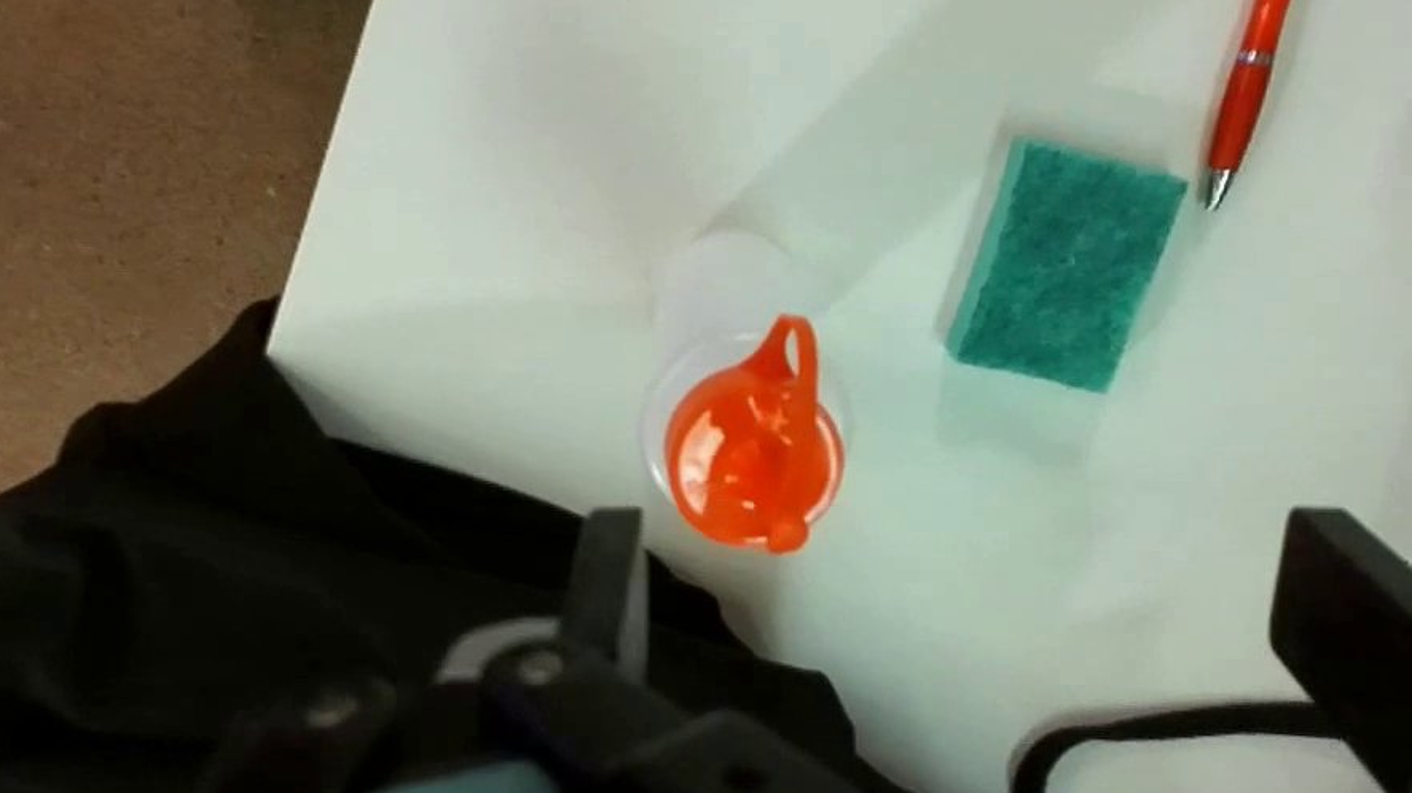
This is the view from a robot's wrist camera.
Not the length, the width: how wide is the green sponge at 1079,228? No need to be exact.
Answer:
63 mm
